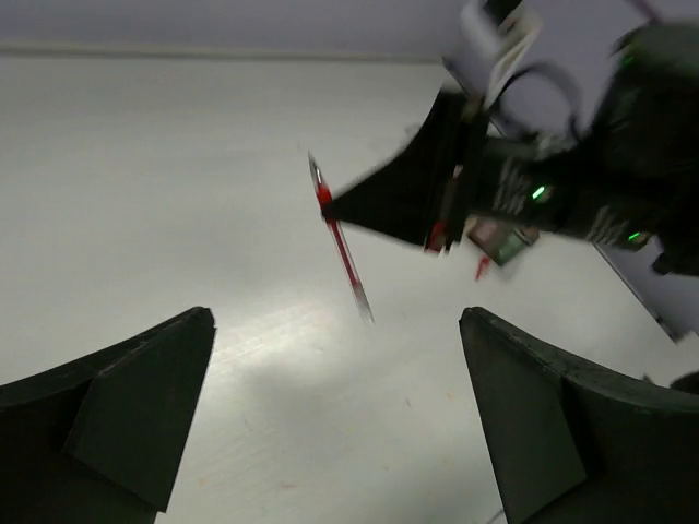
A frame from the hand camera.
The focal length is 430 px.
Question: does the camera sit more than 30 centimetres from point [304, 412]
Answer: yep

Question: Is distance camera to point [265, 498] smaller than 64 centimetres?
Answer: yep

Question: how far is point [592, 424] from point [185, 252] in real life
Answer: 43.3 centimetres

